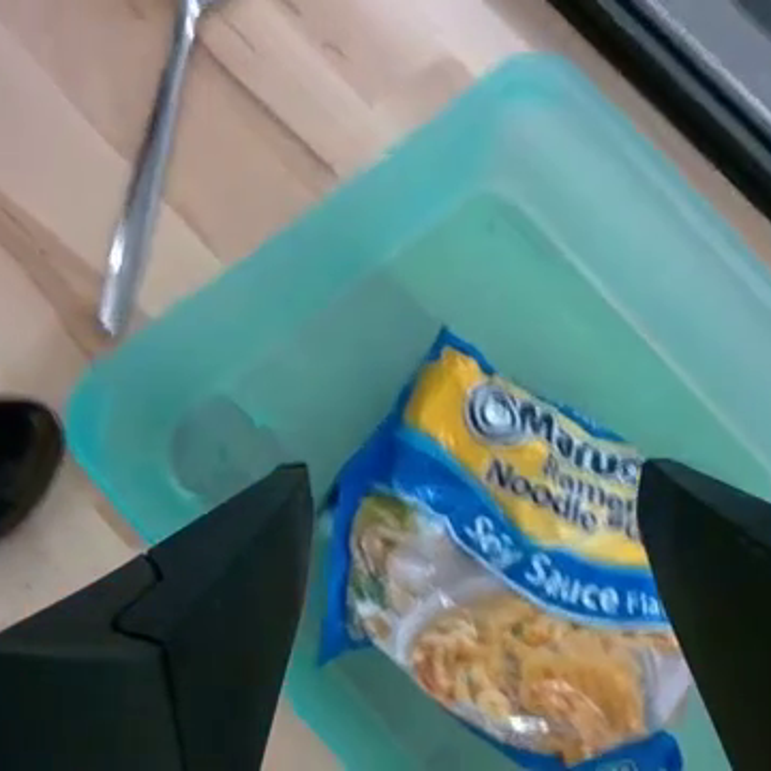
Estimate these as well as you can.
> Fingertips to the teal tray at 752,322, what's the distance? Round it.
22 cm
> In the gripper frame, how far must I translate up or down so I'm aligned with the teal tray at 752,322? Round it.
down 2 cm
